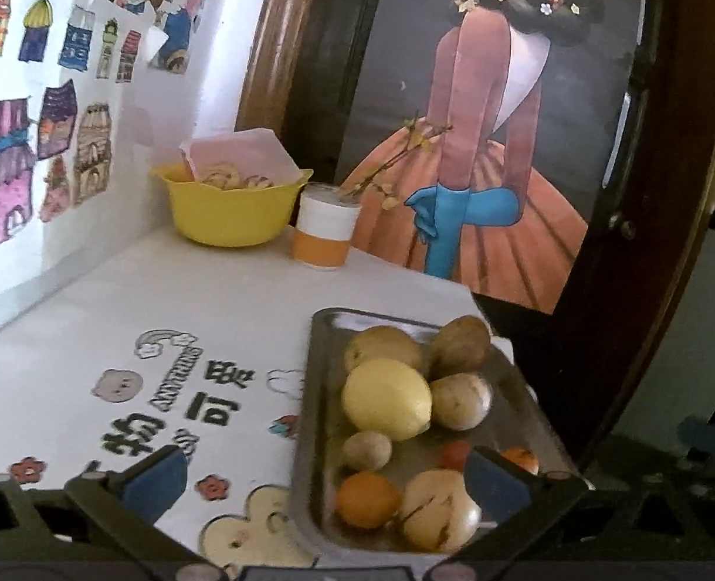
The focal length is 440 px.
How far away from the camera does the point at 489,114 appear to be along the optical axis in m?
0.841

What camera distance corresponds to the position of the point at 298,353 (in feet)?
1.212

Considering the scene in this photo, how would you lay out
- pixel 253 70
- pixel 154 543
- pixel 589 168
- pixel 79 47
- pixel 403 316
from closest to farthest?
1. pixel 154 543
2. pixel 79 47
3. pixel 403 316
4. pixel 253 70
5. pixel 589 168

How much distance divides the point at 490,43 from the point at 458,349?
0.735 m

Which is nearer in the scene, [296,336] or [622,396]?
[296,336]

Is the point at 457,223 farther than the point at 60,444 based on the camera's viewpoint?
Yes

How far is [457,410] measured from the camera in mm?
297

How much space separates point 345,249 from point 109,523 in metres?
0.540

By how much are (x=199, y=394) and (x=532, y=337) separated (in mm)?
930

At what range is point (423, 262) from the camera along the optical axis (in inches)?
37.76

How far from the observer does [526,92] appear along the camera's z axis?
82.1 cm

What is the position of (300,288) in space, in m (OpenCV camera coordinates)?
(-0.066, -0.002, 0.503)

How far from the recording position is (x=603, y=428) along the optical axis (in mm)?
858

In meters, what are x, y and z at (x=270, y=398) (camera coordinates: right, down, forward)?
(-0.062, 0.077, 0.299)

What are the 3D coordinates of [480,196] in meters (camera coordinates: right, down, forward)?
(0.266, -0.207, 0.906)

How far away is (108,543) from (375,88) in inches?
35.43

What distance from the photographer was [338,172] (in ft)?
2.920

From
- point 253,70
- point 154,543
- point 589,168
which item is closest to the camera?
point 154,543

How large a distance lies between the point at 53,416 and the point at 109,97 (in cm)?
32.4

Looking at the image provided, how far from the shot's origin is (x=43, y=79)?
236 millimetres

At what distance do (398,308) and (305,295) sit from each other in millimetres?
117

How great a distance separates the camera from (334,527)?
20.6cm

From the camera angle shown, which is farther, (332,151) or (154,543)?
(332,151)
